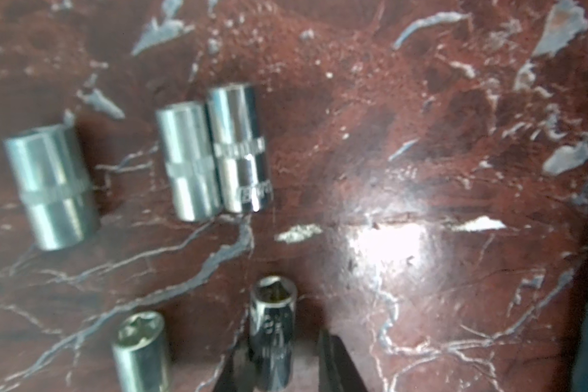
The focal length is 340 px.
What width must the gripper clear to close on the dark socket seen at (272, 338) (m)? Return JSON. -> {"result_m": 0.012}
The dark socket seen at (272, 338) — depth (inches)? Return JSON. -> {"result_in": 3.4}
